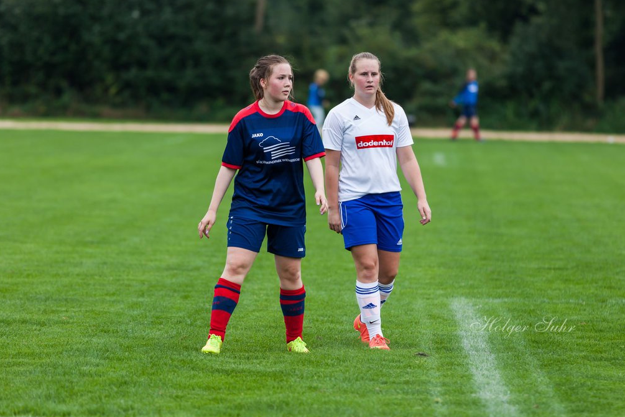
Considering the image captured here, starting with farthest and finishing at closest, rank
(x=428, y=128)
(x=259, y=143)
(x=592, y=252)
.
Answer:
1. (x=428, y=128)
2. (x=592, y=252)
3. (x=259, y=143)

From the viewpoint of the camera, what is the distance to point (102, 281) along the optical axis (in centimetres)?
1736

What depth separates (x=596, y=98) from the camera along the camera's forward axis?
3060 inches

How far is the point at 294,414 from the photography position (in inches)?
375

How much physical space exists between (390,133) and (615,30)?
224 ft

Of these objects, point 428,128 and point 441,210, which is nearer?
point 441,210

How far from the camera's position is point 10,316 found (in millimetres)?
14278

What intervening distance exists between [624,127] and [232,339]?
61406 millimetres

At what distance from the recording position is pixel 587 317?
47.9ft

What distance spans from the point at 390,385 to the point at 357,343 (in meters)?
2.26

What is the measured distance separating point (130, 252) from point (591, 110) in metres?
58.2

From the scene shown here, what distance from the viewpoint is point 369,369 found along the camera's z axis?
11304 mm

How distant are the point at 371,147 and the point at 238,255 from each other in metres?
1.21

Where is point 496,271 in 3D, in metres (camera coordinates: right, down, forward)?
(1.84, 0.63, 18.81)

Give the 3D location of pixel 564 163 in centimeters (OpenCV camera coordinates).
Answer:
(609, -110, 4537)

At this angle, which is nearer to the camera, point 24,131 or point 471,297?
point 471,297

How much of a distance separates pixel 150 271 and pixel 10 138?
36.6 meters

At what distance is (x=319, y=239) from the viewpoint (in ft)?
76.4

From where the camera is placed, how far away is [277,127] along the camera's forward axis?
1211 cm

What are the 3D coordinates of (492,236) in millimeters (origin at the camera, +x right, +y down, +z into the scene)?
(2255, 350, 23461)

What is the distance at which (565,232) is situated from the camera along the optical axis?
2403 centimetres

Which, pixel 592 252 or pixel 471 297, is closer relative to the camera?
pixel 471 297

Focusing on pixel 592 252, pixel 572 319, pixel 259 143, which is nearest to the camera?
pixel 259 143
